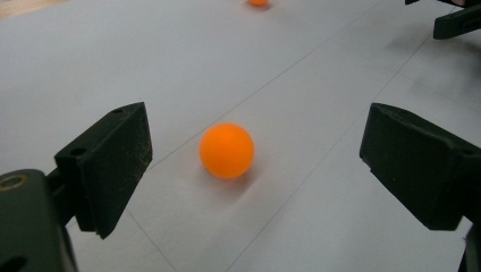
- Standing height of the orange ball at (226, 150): 37 millimetres
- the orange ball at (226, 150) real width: 37 millimetres
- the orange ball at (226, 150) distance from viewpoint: 164 millimetres
